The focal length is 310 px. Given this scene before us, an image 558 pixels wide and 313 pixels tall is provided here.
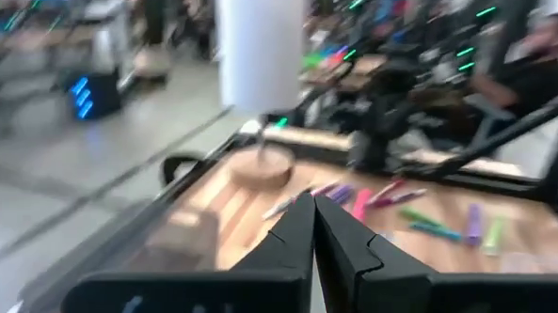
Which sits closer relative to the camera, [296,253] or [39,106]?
[296,253]

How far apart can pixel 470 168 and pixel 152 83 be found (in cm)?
465.9

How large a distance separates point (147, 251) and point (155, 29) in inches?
175.59

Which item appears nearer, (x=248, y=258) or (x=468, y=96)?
(x=248, y=258)

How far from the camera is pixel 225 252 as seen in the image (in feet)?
1.56

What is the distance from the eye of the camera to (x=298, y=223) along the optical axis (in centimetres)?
8.0

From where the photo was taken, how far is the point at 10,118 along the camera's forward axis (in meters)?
3.23

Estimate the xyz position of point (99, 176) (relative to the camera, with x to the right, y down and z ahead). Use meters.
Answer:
(-1.412, 0.156, 2.436)

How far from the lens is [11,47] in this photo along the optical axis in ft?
10.37

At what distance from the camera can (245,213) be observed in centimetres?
56.8

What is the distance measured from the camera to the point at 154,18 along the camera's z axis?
4175mm

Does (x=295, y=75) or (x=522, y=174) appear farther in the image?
(x=522, y=174)

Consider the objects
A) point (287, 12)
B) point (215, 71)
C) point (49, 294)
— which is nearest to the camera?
point (49, 294)

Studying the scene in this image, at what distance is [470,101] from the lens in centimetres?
189.6

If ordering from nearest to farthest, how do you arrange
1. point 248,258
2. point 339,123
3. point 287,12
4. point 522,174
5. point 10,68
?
point 248,258
point 287,12
point 339,123
point 522,174
point 10,68

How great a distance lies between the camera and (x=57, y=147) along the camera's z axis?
288.4 centimetres

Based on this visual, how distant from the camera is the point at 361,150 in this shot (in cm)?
72.5

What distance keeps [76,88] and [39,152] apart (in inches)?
37.69

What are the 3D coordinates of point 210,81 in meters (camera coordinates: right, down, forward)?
(-1.049, -1.155, 4.723)

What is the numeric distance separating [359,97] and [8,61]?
398.9 cm

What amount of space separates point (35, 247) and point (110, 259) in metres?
1.74

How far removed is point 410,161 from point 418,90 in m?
0.27

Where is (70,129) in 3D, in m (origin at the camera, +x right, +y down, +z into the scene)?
(-2.211, -0.289, 3.288)
